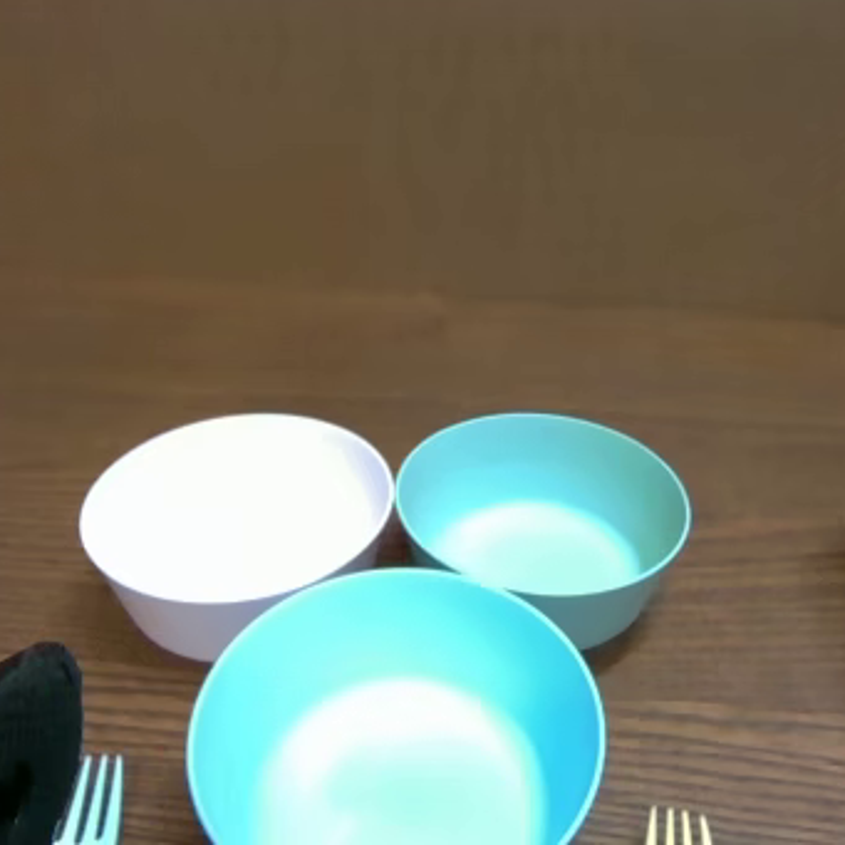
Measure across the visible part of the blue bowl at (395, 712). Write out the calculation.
Actual size ≈ 11.9 cm
Edges: (194, 706), (600, 706)
Size in the image = 600 - 194 = 406 px
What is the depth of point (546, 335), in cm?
57.0
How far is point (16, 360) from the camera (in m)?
0.51
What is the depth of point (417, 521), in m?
0.35
